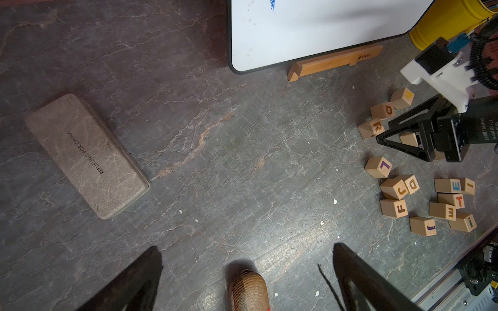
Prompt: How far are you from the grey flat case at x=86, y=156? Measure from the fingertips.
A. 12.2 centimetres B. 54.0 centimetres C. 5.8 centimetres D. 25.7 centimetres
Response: D

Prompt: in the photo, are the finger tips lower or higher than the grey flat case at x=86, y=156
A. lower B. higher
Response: A

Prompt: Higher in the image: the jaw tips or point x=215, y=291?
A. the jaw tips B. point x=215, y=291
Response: A

